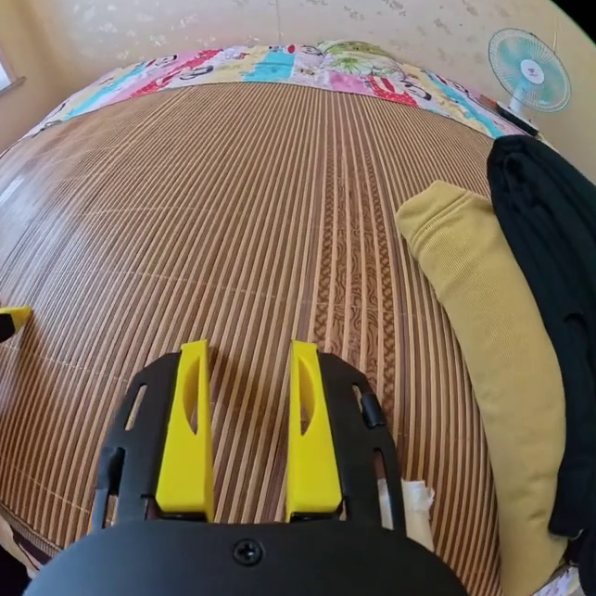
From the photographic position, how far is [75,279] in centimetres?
18.4

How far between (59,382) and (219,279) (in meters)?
0.149

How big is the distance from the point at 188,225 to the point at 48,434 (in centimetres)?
21.2

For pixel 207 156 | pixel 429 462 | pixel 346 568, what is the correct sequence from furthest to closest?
pixel 207 156
pixel 429 462
pixel 346 568

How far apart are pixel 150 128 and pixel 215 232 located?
361 millimetres

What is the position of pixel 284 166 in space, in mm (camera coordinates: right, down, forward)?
(-11, -154, 290)

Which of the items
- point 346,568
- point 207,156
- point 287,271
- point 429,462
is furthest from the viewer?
point 207,156

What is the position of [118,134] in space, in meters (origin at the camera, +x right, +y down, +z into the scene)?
(-0.324, -0.343, 0.384)

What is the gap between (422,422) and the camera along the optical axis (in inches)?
5.83

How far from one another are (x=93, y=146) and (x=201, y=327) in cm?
49.4

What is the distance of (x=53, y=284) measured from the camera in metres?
0.180

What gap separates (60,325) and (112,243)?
94mm

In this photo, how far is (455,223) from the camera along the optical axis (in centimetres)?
19.5

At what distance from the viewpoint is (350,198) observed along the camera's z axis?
26.2 centimetres

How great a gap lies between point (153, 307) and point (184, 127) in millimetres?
367

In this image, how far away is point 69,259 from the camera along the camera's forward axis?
197 mm

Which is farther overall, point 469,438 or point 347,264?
point 347,264

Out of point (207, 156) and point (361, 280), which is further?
point (207, 156)

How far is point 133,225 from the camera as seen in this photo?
0.224 m

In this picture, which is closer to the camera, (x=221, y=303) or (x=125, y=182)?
(x=221, y=303)

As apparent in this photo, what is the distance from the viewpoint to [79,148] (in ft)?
1.219

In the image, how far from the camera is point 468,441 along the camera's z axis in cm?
14.3

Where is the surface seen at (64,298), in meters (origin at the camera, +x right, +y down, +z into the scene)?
(-0.205, -0.010, 0.172)
